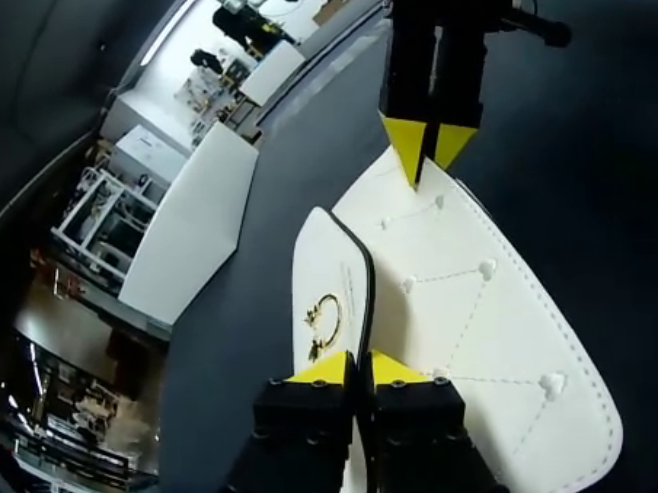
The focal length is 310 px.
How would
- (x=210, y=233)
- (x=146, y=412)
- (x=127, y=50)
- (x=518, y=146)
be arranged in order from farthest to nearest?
(x=127, y=50) > (x=146, y=412) > (x=210, y=233) > (x=518, y=146)

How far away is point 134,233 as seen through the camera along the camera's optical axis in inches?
129.98

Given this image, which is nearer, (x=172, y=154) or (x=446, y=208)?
(x=446, y=208)

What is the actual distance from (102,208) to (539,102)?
415.2 centimetres

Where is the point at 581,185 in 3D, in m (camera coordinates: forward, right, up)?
(0.136, 0.150, 0.037)

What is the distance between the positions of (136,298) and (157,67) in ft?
16.863

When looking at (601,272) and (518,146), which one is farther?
(518,146)

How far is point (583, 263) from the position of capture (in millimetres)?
119

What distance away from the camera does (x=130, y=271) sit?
20.16 inches

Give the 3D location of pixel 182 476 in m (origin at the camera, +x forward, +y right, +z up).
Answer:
(0.303, -0.213, -0.316)

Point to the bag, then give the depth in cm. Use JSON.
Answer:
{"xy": [475, 320], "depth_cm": 10.0}

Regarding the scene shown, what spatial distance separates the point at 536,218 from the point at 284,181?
0.417 m

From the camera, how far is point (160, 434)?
42.3 cm

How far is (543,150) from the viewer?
168 millimetres

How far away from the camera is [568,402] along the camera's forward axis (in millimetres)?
58

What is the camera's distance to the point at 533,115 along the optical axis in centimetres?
18.6

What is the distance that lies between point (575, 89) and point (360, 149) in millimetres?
254

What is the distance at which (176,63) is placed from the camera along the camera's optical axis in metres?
3.953

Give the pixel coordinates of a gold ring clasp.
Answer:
(325, 320)
